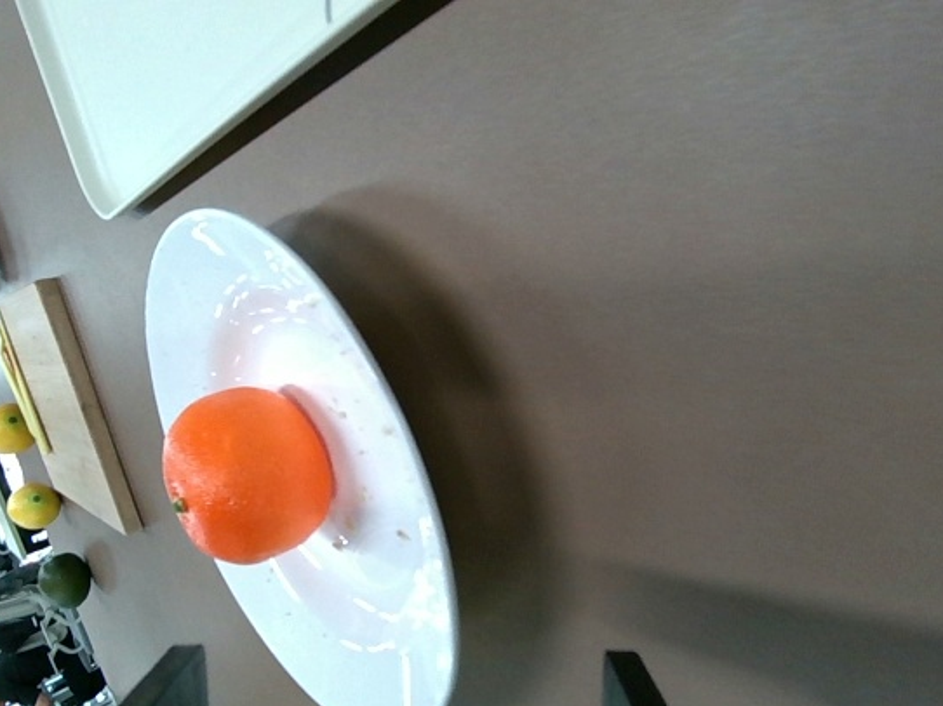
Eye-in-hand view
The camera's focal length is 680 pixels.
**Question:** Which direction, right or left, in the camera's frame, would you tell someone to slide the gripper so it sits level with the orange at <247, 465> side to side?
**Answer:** Left.

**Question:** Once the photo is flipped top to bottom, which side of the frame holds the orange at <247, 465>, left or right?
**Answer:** Left.

